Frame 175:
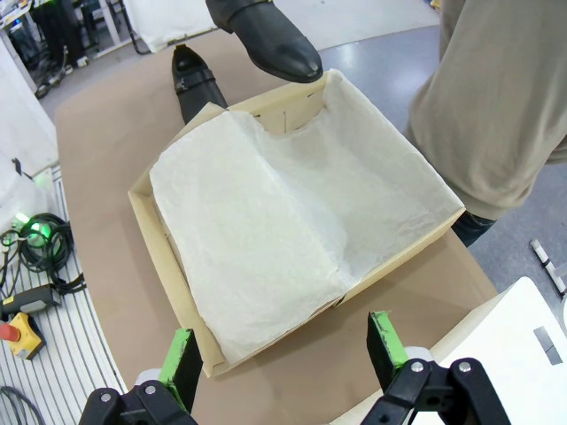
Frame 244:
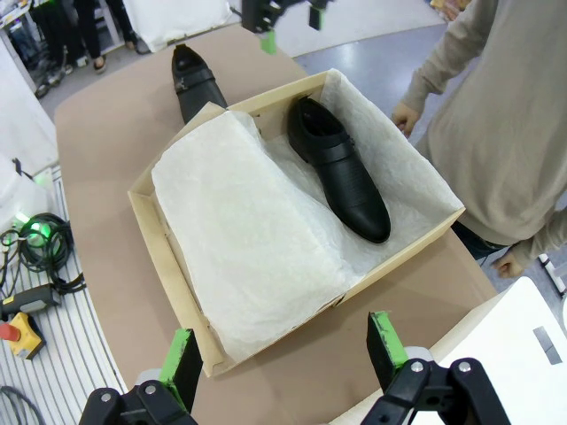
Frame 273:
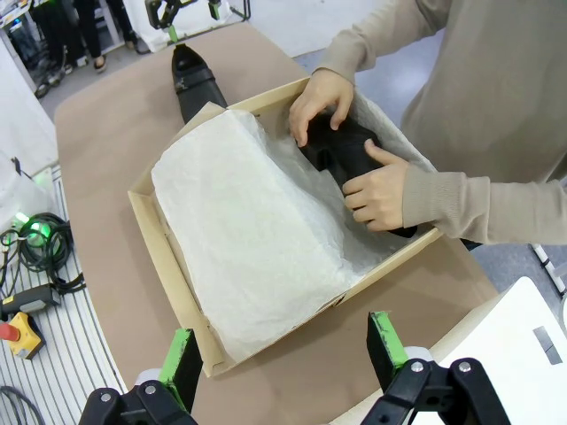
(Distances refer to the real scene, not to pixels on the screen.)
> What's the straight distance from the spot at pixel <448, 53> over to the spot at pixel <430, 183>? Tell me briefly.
About 0.236 m.
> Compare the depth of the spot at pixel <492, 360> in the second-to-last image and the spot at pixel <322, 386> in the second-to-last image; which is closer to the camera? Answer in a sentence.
The spot at pixel <492, 360> in the second-to-last image is nearer the lens.
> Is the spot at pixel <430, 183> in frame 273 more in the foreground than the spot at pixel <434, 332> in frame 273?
yes
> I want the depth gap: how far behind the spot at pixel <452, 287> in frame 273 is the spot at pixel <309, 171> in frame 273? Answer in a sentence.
I'd say 0.088 m.
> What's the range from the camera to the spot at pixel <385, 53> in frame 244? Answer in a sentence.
Its depth is about 1.829 m.
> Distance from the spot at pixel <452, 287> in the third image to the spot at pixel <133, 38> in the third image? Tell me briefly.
Roughly 2.605 m.
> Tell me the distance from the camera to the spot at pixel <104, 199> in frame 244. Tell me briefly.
Somewhere near 0.589 m.
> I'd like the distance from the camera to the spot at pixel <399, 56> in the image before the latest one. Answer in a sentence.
Its depth is about 1.803 m.
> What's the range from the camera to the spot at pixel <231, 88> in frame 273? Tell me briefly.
Depth: 0.667 m.
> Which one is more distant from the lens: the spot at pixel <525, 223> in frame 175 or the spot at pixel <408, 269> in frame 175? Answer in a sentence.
I'd go with the spot at pixel <525, 223> in frame 175.
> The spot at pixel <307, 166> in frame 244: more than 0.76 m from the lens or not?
no
